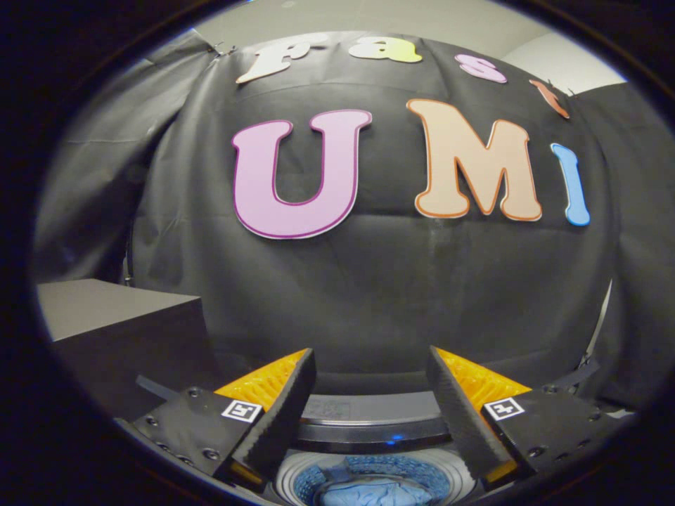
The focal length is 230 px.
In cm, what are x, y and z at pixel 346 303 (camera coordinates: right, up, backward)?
(1.3, -8.9, -35.1)

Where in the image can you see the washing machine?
[371, 472]

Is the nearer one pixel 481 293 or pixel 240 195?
pixel 481 293

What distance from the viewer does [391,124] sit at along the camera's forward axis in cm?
33.5

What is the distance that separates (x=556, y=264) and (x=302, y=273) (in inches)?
18.81

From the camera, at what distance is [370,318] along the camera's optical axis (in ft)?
1.134

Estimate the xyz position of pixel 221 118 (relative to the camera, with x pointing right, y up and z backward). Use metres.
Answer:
(-0.290, 0.358, -0.397)

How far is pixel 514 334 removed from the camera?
30.8cm

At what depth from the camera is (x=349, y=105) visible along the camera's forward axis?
1.131ft

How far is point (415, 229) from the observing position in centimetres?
33.4

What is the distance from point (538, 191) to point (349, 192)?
0.359 meters

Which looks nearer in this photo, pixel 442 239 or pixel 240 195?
pixel 442 239

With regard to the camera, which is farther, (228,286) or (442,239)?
(228,286)

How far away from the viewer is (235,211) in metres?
0.378

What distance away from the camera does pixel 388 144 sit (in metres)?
0.336

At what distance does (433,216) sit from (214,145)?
18.58 inches

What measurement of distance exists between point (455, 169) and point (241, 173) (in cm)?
37.3

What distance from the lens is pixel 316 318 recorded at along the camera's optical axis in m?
0.358
